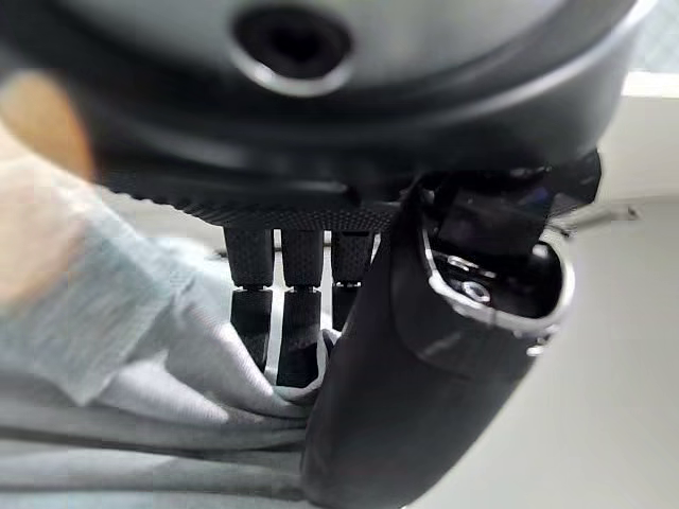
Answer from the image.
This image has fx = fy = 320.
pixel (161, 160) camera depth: 78 millimetres
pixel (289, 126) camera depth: 68 millimetres
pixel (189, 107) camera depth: 66 millimetres
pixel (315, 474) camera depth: 94 millimetres
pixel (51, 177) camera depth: 146 millimetres
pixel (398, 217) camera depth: 65 millimetres
